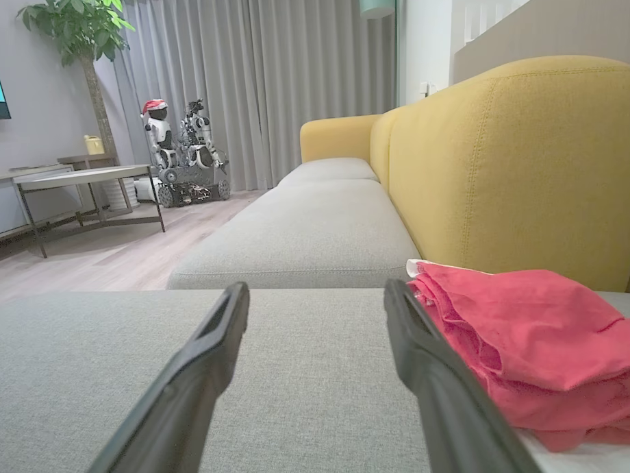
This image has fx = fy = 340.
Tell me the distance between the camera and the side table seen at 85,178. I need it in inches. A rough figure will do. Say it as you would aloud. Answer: seventy-seven inches
